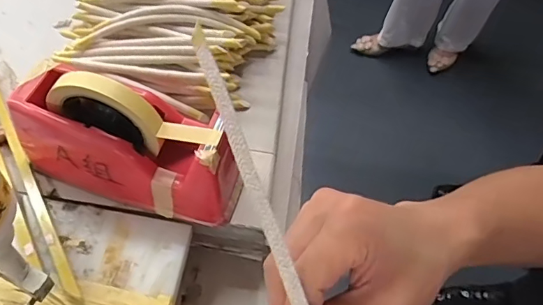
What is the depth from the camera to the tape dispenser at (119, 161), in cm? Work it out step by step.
Opposite edges: (7, 105), (240, 182)
True span across the view ≈ 21.5 cm
Apparent span = √((240 - 7)² + (182 - 105)²) = 245 px
Focal length ≈ 470 px
Distance from the camera = focal length × true span / apparent span = 470 × 21.5 / 245 = 41.2 cm
